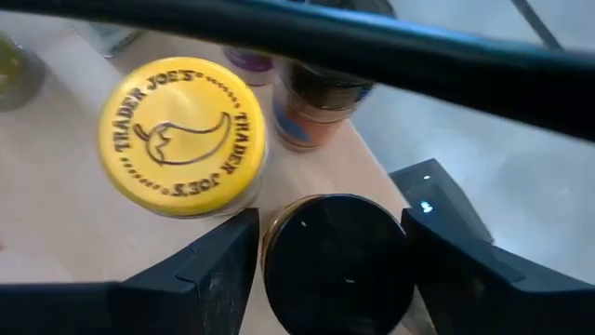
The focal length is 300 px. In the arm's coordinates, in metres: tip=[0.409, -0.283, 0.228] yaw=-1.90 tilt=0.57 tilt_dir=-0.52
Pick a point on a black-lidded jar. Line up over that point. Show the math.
Black-lidded jar: pixel (337, 262)
Spot straight below the gripper: (331, 220)
Gap right in the picture ≈ -0.004 m
Gap up in the picture ≈ -0.013 m
Picture right, in the arm's axes = (cos(yaw), sin(yaw)) = (cos(-1.90), sin(-1.90)) = (-0.323, -0.946)
Picture up, in the arm's axes = (-sin(yaw), cos(yaw)) = (0.946, -0.323)
Move = gap right * picture right + gap up * picture up = -0.004 * (-0.323, -0.946) + (-0.013) * (0.946, -0.323) = (-0.011, 0.008) m
Target = tip + move = (0.409, -0.283) + (-0.011, 0.008) = (0.398, -0.275) m
Distance to move = sqrt((-0.011)^2 + 0.008^2) = 0.014 m
Lined up before the move (within 0.02 m)? 0.014 < 0.02, so yes
